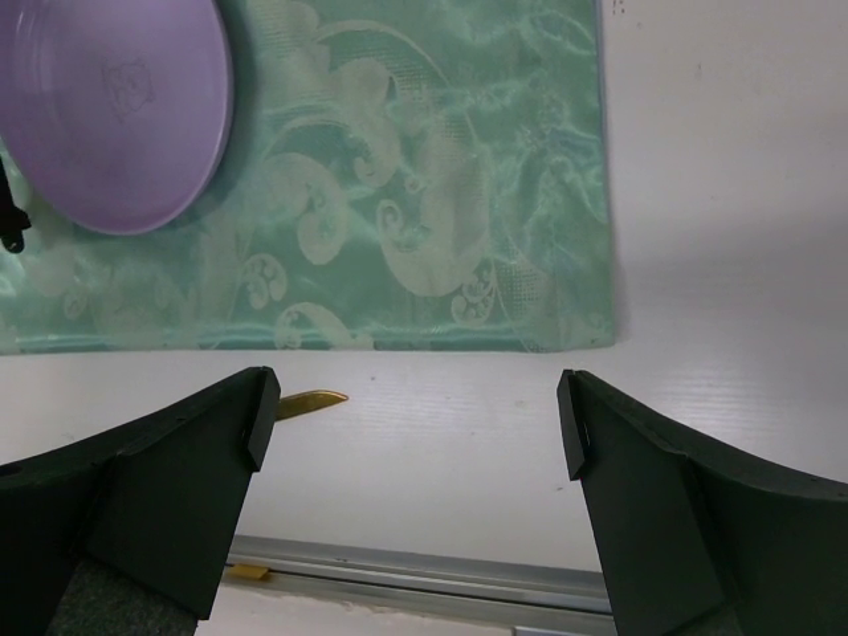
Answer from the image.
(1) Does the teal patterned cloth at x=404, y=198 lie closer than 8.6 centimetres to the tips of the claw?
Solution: nope
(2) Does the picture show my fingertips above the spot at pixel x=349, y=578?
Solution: yep
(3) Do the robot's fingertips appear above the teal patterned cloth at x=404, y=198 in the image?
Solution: nope
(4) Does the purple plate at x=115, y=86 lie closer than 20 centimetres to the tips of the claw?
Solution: nope
